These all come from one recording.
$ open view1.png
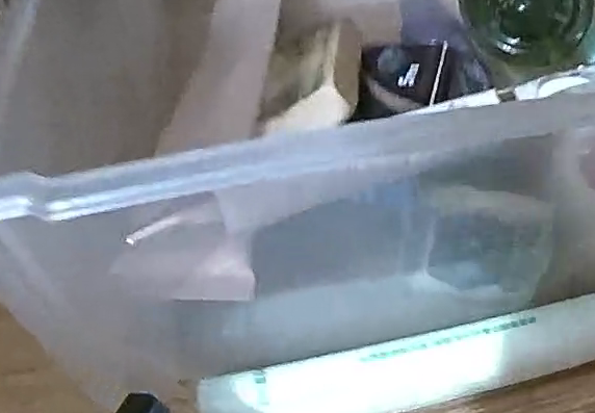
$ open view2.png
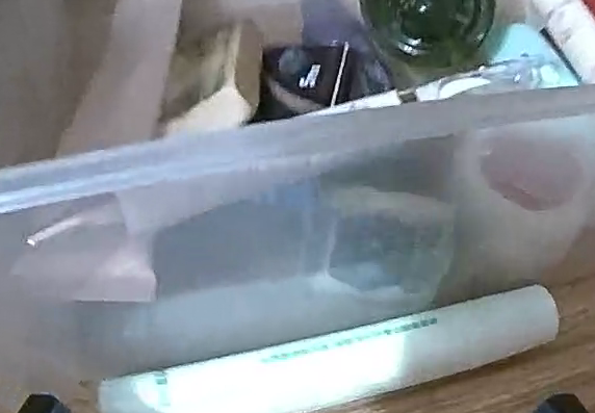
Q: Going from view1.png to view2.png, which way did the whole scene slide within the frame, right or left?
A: left
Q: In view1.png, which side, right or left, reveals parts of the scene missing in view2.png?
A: left
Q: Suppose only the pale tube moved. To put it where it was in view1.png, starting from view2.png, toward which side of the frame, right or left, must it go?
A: right
